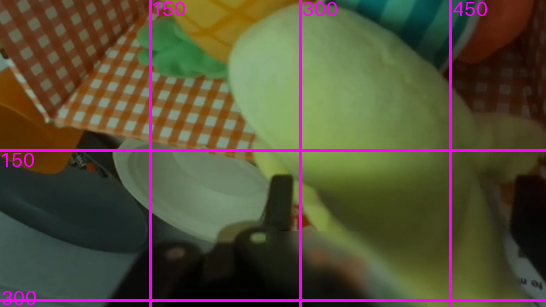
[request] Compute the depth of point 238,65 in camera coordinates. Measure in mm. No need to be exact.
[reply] about 153 millimeters
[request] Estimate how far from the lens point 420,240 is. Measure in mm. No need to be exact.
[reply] about 155 millimeters
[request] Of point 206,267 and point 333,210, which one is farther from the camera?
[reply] point 333,210
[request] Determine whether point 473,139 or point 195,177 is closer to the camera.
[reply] point 473,139
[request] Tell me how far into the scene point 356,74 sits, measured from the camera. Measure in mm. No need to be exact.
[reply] about 143 millimeters
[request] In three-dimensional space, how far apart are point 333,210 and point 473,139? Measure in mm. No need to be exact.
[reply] about 48 millimeters
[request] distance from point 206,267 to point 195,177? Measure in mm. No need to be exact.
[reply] about 357 millimeters
